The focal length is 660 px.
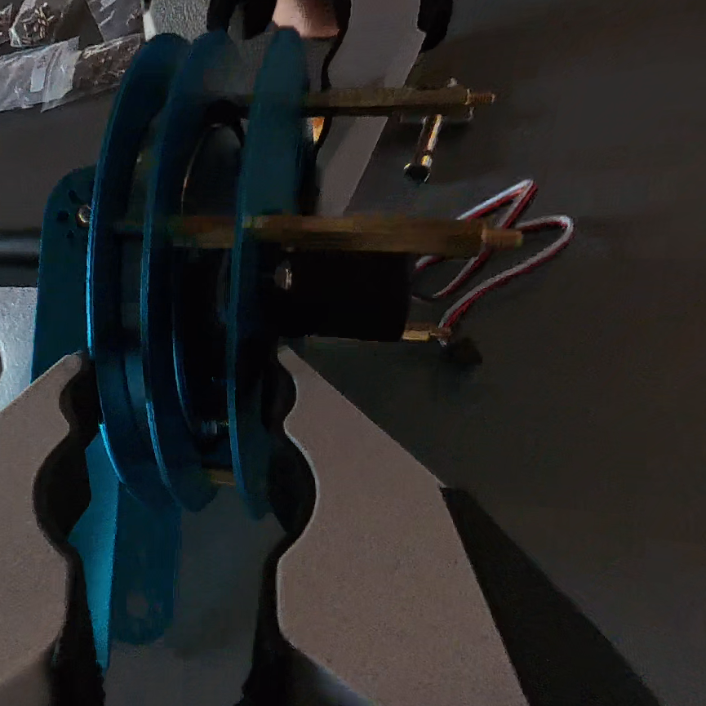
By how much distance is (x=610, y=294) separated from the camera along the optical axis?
23.2 centimetres

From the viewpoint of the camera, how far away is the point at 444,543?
0.09m

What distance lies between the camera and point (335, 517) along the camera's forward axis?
0.09 metres

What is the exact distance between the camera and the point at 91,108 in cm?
34.0

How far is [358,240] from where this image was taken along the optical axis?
0.442 feet

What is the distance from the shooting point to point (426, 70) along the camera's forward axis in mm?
301

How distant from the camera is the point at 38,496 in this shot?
0.08 meters

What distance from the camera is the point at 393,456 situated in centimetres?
10.3
